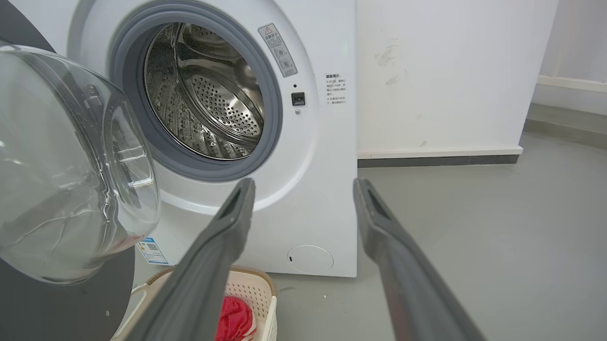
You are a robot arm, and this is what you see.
- far object the point at (229, 310) vs the point at (218, 87): the point at (218, 87)
- the point at (273, 157)/the point at (412, 331) closer to camera: the point at (412, 331)
- lens-to-point at (463, 168) distance: 106.3 centimeters
- deeper of the point at (499, 116) and the point at (176, 256): the point at (499, 116)
